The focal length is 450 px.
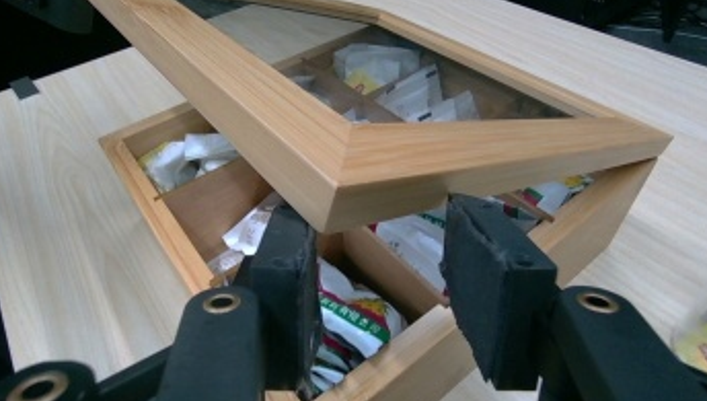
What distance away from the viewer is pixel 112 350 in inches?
9.91

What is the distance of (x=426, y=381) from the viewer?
189 millimetres

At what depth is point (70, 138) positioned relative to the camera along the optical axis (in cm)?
40.2

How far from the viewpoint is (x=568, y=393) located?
0.223 feet

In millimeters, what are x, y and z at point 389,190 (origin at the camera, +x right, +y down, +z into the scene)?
(7, -2, 88)

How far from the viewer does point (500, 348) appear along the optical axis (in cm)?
7.5

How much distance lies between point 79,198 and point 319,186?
33.7cm

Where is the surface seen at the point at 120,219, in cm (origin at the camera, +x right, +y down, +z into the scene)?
(-17.4, 1.4, 32.6)

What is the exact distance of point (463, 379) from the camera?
9.18 inches

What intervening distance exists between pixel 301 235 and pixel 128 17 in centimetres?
12.9

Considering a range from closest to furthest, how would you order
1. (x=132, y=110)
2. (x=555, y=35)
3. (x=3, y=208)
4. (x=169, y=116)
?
1. (x=169, y=116)
2. (x=3, y=208)
3. (x=132, y=110)
4. (x=555, y=35)

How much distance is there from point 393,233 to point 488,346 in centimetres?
14.0

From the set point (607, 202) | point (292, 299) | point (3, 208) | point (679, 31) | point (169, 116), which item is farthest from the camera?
point (679, 31)

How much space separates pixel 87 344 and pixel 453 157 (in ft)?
0.83

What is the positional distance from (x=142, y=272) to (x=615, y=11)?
6.590ft

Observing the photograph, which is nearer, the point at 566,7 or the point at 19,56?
the point at 19,56

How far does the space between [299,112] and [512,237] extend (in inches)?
2.09

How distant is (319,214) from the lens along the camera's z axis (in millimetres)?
83

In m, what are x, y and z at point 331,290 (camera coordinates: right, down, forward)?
(-0.010, 0.040, 0.198)

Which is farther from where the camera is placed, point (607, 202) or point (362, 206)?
point (607, 202)

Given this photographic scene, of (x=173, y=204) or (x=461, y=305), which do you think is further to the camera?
(x=173, y=204)

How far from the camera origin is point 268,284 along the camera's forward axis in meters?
0.07

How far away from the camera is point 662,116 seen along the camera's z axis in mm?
385
